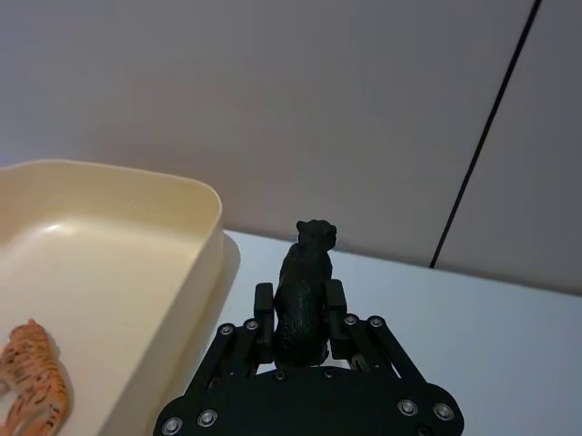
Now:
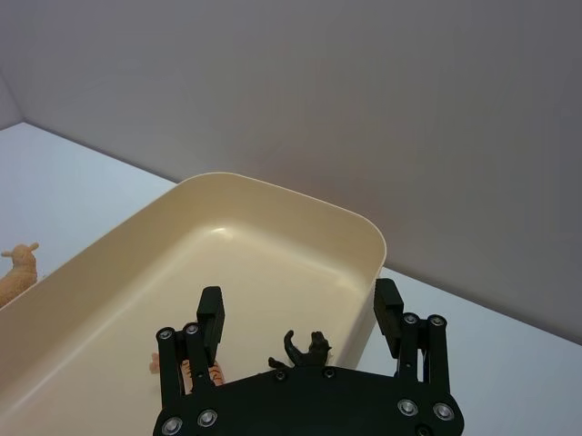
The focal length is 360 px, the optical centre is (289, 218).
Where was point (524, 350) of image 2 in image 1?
[367, 279]
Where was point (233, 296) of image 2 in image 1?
[72, 292]
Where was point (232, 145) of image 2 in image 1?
[50, 130]
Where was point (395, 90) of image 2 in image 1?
[192, 42]
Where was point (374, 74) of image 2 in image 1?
[168, 27]
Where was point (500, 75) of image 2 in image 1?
[279, 15]
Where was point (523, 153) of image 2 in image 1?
[319, 91]
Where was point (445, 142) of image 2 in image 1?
[253, 90]
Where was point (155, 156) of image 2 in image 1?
out of view
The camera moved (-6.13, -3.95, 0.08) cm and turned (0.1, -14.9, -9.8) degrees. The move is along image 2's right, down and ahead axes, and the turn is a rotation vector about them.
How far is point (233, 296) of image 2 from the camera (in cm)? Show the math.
In image 1: (72, 292)
Lens distortion: small
With the camera's turn undone = (72, 292) rotated by (-0.1, 14.9, 9.8) degrees = (176, 258)
Parallax in x = 176 − 233 = -57 px
Pixels from centre = 176 − 289 = -113 px
Depth = (focal length × move right − pixels from centre × move ahead) / parallax = (360 × (-6.13) − (-113) × 0.08) / (-57) = (-2206.8 − (-9.04)) / (-57) = -2197.76 / (-57) = 38.6 cm
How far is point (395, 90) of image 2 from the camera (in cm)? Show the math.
In image 1: (192, 42)
Lens distortion: small
With the camera's turn undone = (192, 42) rotated by (-0.1, 14.9, 9.8) degrees = (318, 41)
Parallax in x = 318 − 395 = -77 px
Pixels from centre = 318 − 289 = 29 px
Depth = (focal length × move right − pixels from centre × move ahead) / parallax = (360 × (-6.13) − 29 × 0.08) / (-77) = (-2206.8 − 2.32) / (-77) = -2209.12 / (-77) = 28.7 cm
